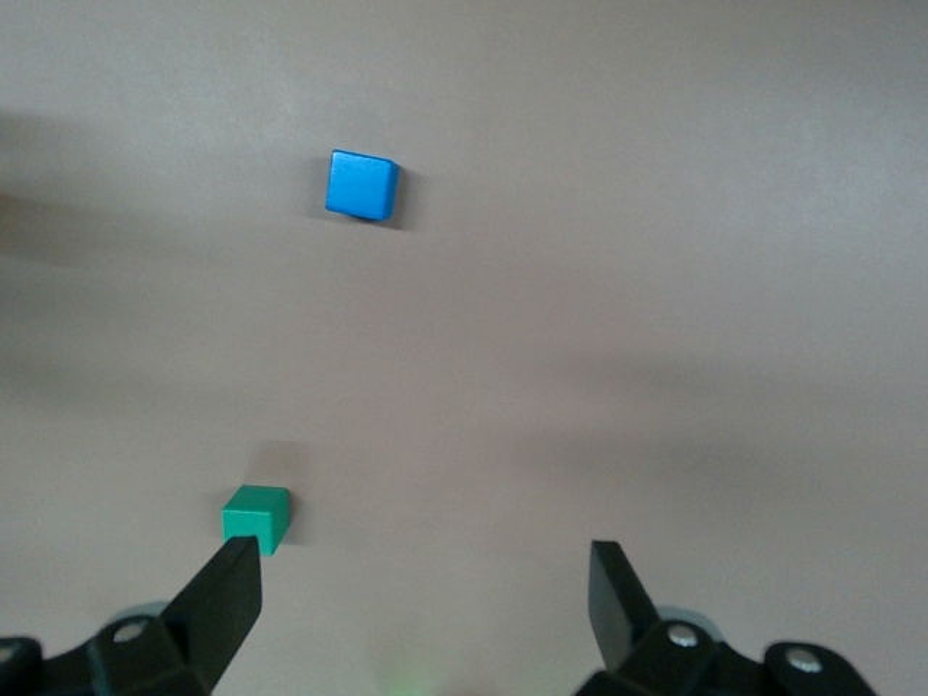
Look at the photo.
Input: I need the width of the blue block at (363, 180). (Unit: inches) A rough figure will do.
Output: 2 inches
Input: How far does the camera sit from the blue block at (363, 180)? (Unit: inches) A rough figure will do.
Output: 18 inches
